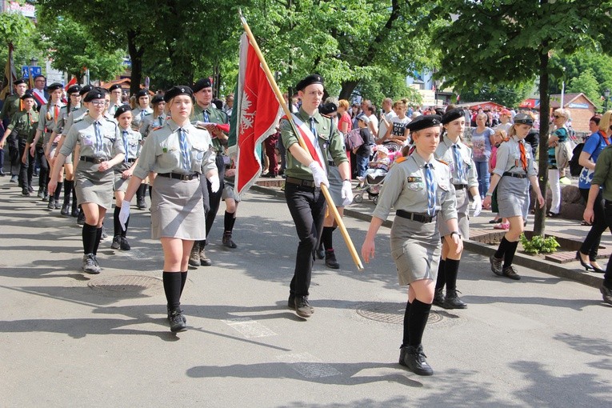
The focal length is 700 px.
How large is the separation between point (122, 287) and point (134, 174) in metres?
1.72

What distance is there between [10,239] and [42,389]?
5460mm

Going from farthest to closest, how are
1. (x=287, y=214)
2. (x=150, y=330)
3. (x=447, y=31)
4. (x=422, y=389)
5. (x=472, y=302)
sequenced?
(x=287, y=214) → (x=447, y=31) → (x=472, y=302) → (x=150, y=330) → (x=422, y=389)

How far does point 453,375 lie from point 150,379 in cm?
220

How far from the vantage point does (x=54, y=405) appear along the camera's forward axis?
14.5ft

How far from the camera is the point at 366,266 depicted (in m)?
8.80

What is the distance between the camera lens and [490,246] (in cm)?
984

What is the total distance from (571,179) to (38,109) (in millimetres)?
12708

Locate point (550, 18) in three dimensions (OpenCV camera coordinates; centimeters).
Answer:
(298, -227, 853)

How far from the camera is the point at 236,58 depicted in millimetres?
17500

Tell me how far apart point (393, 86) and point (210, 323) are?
4380 cm

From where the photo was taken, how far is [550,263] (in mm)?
8883

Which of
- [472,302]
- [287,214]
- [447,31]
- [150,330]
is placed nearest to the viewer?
[150,330]

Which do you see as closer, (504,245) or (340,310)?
(340,310)

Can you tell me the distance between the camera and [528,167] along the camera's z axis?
8344 mm

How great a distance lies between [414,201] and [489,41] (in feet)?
14.7

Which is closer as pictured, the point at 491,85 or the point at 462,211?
the point at 462,211

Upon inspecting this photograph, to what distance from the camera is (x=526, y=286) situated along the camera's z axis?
8.16 metres

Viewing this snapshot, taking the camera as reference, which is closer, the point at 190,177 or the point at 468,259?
the point at 190,177

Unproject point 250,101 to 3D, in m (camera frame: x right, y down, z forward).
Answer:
(-0.54, -0.99, 6.71)

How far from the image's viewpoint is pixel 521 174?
8.27 m

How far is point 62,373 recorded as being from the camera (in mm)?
4938

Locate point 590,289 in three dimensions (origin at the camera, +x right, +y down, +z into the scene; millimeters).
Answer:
(3318, 993, 8148)
